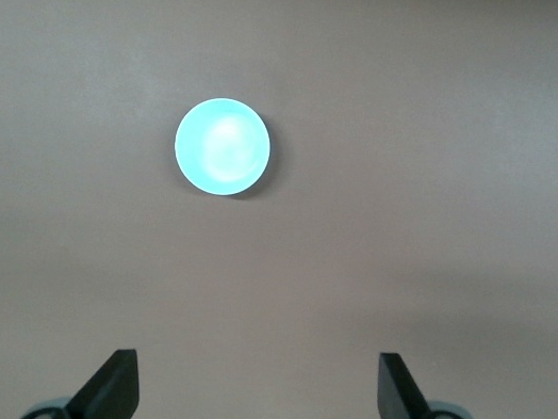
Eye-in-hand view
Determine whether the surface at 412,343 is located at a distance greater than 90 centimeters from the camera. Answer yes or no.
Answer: no
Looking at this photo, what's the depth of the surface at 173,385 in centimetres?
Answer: ~59.0 centimeters
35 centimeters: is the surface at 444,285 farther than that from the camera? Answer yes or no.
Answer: yes
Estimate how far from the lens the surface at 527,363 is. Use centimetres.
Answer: ~55.7 centimeters
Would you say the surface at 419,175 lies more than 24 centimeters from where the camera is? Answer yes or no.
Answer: yes
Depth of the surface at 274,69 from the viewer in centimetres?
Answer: ~54.4 centimeters
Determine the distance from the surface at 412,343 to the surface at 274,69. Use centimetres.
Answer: ~41.8 centimeters
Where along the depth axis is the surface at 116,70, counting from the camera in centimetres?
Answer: ~55.5 centimeters
